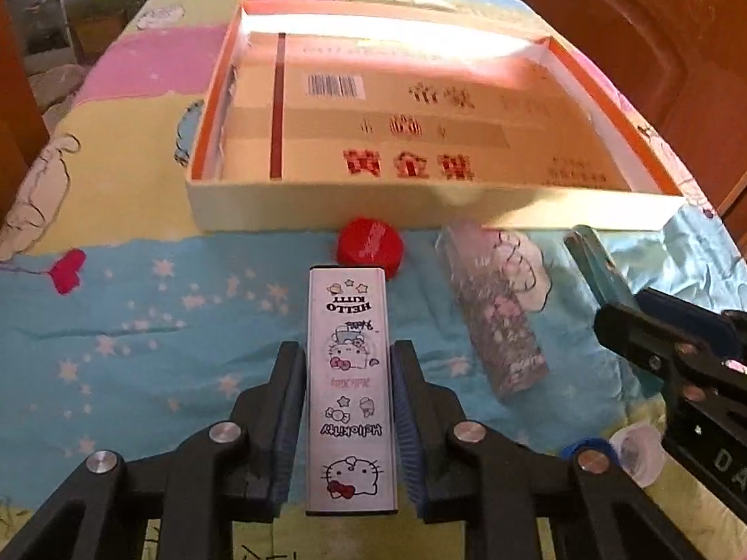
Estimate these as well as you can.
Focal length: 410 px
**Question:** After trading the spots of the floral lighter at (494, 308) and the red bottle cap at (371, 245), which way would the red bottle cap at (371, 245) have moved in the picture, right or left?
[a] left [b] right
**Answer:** b

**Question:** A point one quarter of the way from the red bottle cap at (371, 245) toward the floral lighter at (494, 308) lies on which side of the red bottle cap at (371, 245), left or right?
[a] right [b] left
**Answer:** a

